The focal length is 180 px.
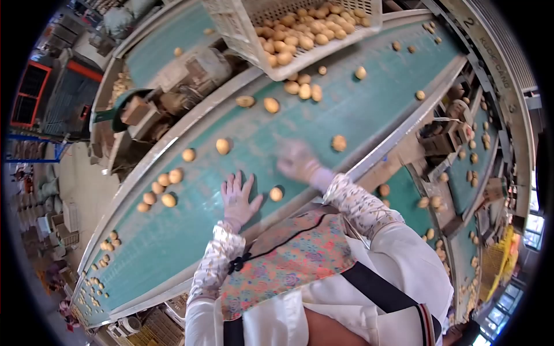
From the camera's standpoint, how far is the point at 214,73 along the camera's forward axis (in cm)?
46.9

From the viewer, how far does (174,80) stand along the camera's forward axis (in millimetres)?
384

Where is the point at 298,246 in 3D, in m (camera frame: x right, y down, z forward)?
(0.034, 0.122, 0.277)

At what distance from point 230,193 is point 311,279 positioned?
1.209 feet

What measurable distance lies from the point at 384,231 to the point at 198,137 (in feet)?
1.928

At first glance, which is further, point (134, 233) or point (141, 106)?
point (134, 233)

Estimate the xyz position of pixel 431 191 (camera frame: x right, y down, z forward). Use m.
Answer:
(0.870, 0.102, 0.723)

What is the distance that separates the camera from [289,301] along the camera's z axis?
0.194 metres

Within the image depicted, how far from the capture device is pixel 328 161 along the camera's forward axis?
57.4 cm

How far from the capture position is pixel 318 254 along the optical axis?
0.247 meters

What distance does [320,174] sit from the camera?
1.455 feet

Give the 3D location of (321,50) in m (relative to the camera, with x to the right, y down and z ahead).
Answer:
(0.128, -0.362, 0.426)

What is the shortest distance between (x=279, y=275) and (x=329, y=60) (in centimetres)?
68.1

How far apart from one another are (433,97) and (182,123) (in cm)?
108.8

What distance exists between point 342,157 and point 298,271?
1.429 ft

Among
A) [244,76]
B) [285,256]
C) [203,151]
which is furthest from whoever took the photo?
[203,151]

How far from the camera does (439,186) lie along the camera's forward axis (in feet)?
2.254

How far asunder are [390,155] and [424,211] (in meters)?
0.461

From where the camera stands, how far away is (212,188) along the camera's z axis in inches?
22.81

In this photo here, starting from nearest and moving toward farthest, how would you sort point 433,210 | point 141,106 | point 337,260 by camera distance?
point 337,260
point 141,106
point 433,210

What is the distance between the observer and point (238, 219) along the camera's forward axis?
464 mm

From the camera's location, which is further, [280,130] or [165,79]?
[280,130]
